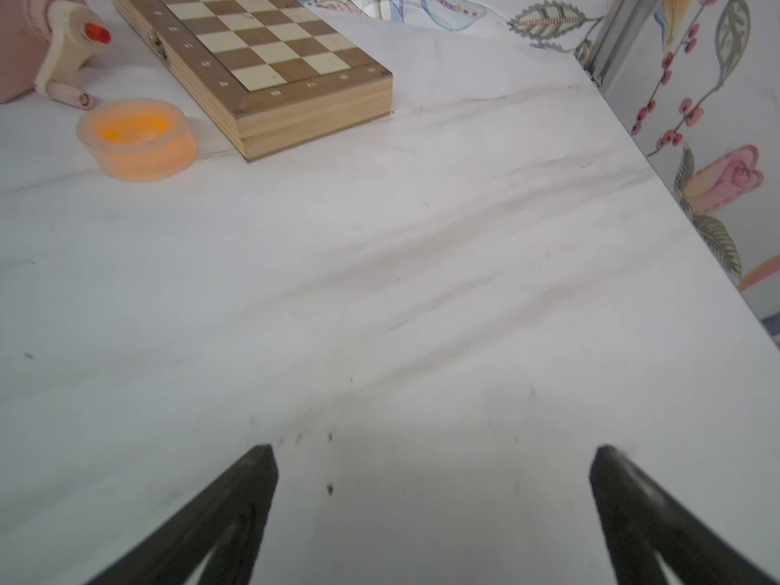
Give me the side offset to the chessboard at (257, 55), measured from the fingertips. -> 13.4 cm to the left
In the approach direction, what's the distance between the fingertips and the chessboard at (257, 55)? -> 22.9 cm
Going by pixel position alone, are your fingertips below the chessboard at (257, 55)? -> yes
